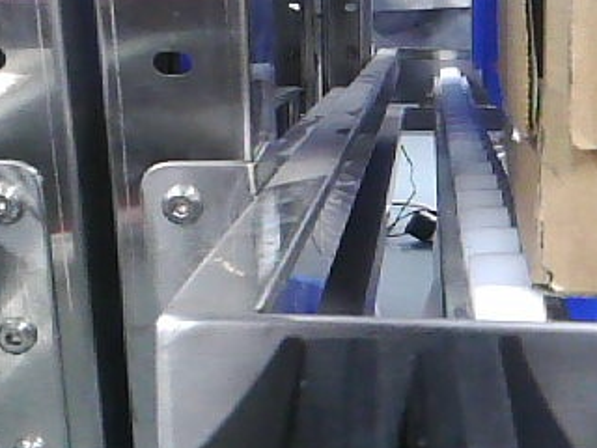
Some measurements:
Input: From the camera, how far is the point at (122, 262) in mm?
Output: around 332 mm
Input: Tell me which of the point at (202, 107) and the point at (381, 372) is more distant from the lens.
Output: the point at (202, 107)
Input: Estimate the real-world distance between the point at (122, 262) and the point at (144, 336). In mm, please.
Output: around 29 mm
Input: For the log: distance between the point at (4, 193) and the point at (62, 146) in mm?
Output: around 25 mm
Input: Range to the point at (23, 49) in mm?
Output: around 295 mm
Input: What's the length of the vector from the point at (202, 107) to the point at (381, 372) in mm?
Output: around 222 mm
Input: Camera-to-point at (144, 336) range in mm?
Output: around 340 mm
